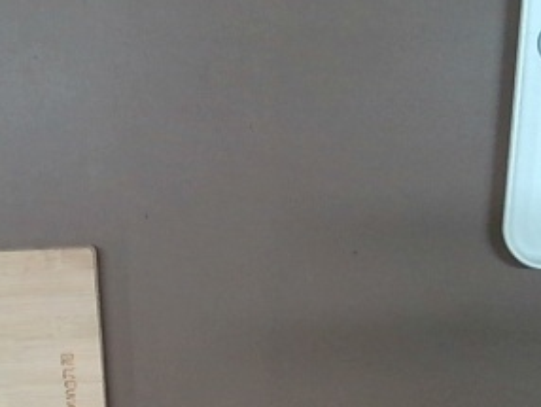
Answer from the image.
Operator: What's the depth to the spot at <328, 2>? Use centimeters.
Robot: 57.4 centimeters
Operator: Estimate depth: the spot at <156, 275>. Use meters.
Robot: 0.579 meters
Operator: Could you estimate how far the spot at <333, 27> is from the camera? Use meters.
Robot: 0.576 meters
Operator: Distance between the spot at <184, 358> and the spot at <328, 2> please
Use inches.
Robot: 11.7 inches
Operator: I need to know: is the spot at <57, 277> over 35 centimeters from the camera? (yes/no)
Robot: yes
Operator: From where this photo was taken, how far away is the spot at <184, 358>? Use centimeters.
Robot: 58.6 centimeters
